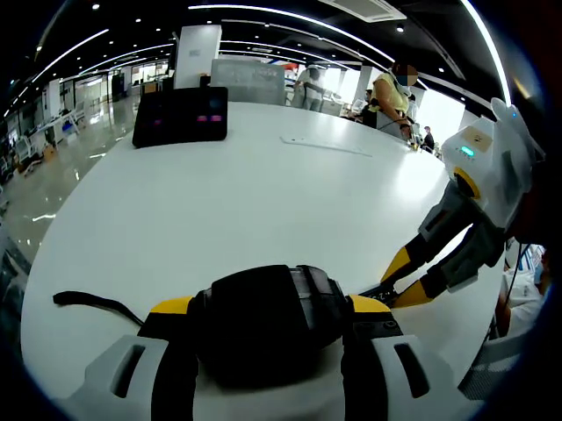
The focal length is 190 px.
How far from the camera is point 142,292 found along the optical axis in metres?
0.129

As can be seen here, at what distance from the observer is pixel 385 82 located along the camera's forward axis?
3.337ft

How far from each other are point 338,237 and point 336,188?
126 mm

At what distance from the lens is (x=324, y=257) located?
20.3cm

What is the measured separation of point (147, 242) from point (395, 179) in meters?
0.570

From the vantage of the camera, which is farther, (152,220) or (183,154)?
(183,154)

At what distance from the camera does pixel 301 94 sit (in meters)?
2.411

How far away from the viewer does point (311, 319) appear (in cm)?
6.5

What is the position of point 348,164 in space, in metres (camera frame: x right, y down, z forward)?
(0.180, -0.124, 0.429)

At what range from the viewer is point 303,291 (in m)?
0.072

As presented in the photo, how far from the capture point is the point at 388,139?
3.228 ft

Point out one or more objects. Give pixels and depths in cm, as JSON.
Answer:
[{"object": "person", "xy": [391, 88], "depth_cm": 101.9}]

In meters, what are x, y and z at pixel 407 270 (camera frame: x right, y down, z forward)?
(0.138, 0.059, 0.152)

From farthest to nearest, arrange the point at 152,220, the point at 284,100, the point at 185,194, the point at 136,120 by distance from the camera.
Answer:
the point at 284,100
the point at 136,120
the point at 185,194
the point at 152,220

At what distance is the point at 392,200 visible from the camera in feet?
1.125

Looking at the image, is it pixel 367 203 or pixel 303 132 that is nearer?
pixel 367 203

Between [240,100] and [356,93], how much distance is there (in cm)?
591.5

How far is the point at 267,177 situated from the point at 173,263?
0.668 ft
